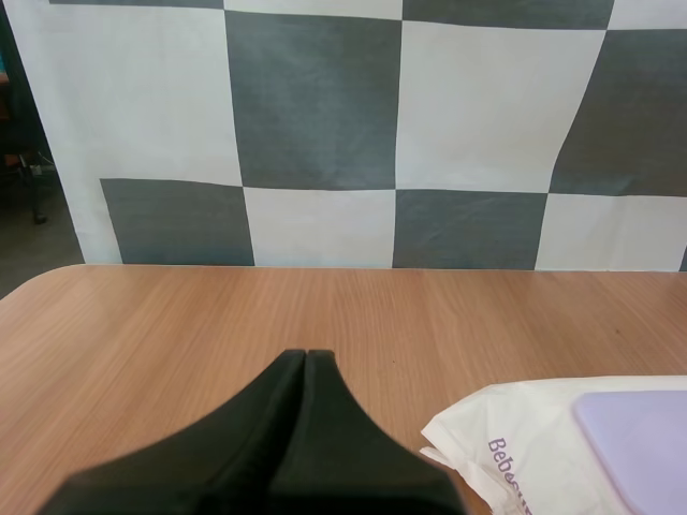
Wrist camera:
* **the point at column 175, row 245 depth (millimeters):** 453
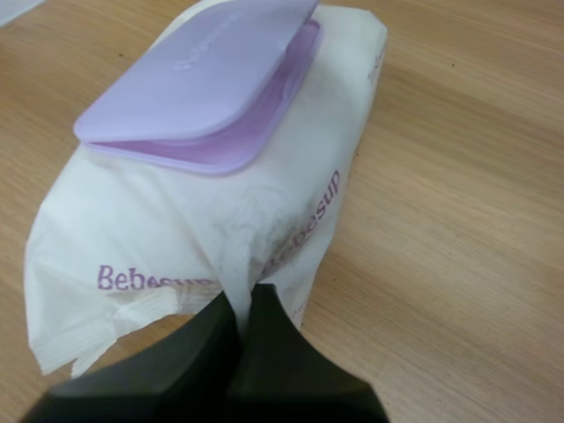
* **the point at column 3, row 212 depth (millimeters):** 213
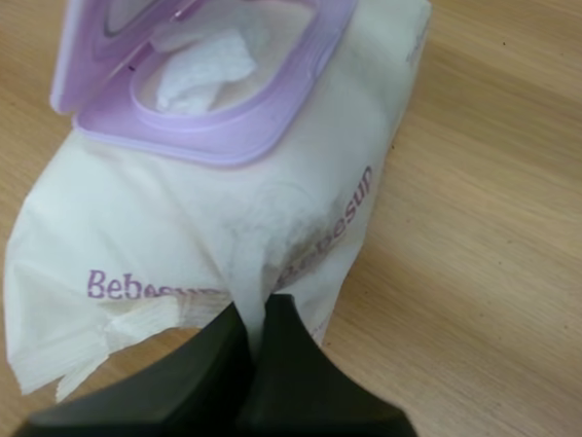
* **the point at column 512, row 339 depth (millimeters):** 178
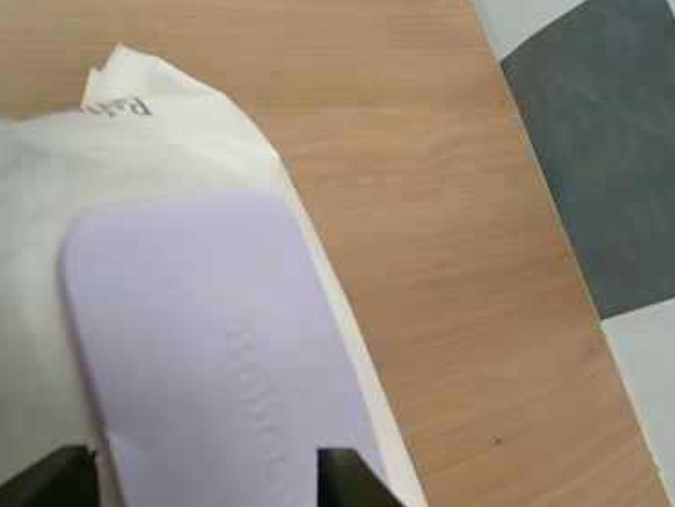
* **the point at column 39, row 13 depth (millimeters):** 248
